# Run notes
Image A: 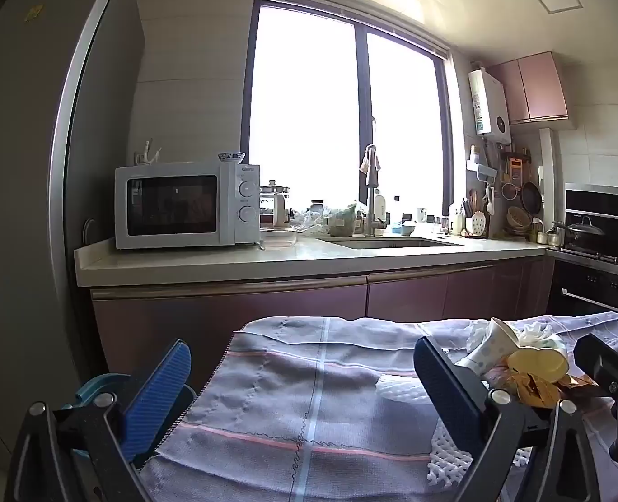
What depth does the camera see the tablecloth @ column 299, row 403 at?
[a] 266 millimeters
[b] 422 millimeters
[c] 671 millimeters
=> [a]
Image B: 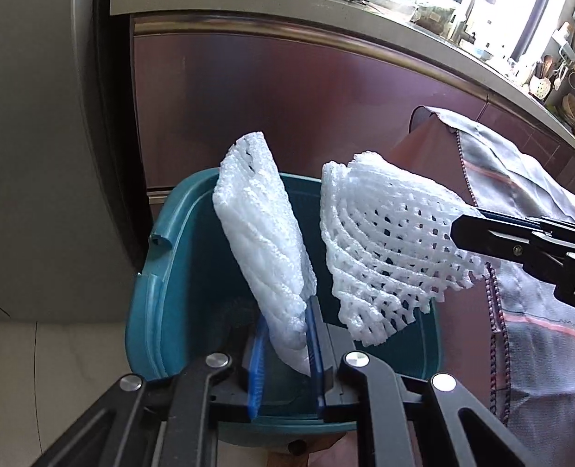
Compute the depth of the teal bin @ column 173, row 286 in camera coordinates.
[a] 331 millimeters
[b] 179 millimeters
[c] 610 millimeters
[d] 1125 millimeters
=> [b]
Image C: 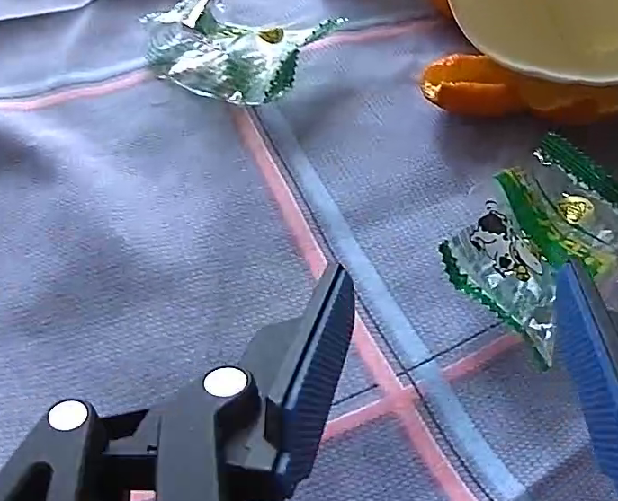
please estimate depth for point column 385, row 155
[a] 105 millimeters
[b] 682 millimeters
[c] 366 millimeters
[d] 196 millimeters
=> [d]
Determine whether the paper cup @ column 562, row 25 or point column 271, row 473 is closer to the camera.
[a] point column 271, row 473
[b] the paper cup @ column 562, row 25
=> [a]
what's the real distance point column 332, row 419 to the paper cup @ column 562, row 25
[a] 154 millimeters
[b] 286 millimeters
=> [a]
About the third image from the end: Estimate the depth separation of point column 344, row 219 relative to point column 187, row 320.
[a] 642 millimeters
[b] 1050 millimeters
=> [a]
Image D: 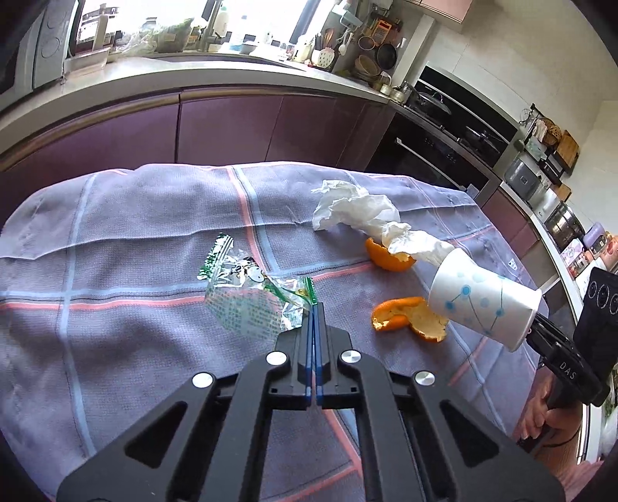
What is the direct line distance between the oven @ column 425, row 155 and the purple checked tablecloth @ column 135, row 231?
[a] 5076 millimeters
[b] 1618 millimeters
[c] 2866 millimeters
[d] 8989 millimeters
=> [b]
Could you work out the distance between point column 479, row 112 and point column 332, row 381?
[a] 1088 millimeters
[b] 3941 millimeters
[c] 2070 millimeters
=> [c]
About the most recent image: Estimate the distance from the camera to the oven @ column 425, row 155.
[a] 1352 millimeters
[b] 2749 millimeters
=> [a]
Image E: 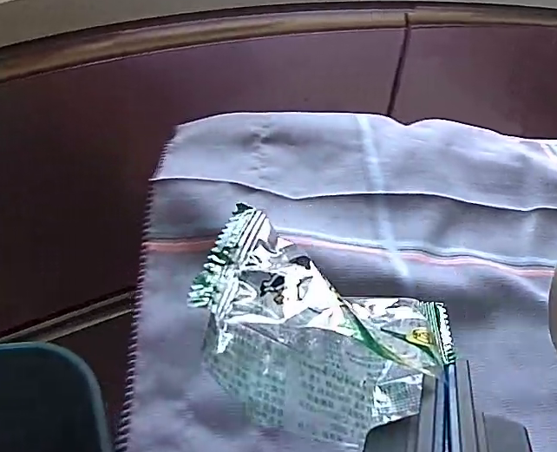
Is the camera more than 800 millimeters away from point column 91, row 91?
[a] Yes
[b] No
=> [b]
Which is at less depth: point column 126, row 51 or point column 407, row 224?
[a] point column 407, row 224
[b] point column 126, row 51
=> [a]
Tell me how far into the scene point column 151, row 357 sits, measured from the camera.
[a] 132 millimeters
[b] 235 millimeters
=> [b]
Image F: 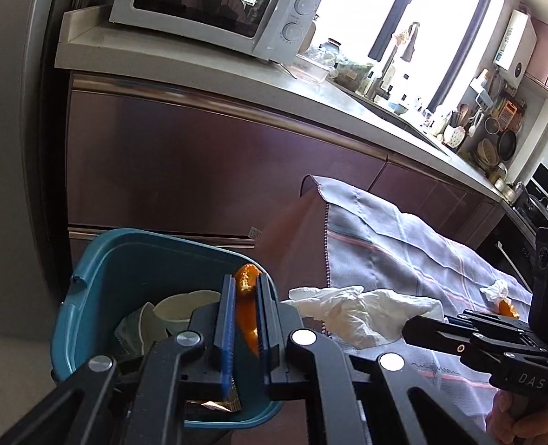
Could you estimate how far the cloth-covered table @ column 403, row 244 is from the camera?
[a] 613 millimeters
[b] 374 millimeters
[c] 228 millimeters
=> [b]
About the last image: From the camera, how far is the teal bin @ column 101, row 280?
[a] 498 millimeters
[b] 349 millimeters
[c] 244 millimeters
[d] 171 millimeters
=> [c]
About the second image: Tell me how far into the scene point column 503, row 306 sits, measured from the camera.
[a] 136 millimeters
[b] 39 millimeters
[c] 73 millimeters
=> [a]
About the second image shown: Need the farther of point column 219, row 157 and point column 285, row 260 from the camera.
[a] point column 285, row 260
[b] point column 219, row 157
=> [b]
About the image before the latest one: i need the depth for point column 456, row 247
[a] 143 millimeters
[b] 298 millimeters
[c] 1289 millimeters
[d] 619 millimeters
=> [b]
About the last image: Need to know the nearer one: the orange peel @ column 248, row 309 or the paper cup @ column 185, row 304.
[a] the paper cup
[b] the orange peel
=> [b]
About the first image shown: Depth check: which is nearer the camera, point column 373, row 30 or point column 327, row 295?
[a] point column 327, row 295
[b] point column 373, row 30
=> [a]
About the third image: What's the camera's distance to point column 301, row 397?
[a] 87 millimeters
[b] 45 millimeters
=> [a]
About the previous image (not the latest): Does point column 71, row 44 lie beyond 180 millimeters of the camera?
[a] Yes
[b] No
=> [a]
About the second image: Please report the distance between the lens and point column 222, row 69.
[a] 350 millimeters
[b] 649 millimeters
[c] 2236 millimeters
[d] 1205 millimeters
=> [a]
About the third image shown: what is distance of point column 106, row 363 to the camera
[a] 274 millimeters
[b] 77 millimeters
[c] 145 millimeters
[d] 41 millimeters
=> [c]
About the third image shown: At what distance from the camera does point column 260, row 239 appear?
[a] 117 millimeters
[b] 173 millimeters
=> [b]
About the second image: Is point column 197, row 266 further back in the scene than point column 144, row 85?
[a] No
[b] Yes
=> [a]
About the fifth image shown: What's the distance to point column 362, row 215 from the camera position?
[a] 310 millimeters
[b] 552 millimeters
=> [a]
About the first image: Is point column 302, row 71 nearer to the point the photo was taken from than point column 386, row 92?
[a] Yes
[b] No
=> [a]
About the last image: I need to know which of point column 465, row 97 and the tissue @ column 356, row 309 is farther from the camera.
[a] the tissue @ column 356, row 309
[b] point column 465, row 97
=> [b]
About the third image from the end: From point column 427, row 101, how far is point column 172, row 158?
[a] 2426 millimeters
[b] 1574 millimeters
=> [b]
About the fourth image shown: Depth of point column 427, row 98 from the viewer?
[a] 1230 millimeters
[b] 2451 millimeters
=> [a]
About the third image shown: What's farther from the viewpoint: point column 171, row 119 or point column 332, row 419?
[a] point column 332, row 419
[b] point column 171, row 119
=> [b]
